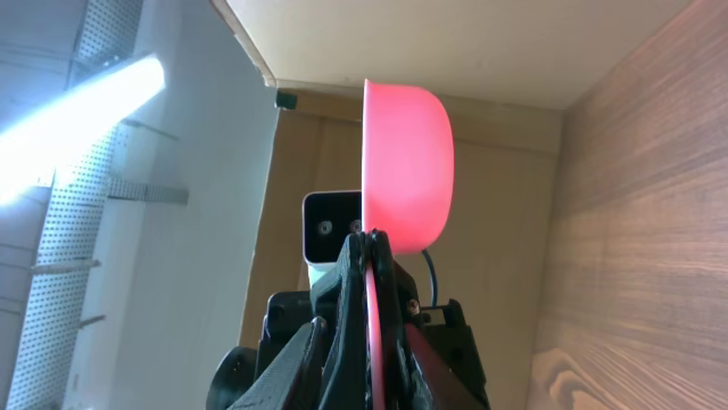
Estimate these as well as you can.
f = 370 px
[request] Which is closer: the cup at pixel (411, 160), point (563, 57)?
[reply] cup at pixel (411, 160)
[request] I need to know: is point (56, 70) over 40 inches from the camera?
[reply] Yes.
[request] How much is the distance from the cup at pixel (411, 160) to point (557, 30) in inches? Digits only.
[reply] 24.9
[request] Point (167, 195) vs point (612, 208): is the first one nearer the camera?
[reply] No.
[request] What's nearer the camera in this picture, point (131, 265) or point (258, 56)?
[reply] point (258, 56)
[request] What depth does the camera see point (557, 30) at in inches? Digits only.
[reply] 24.2
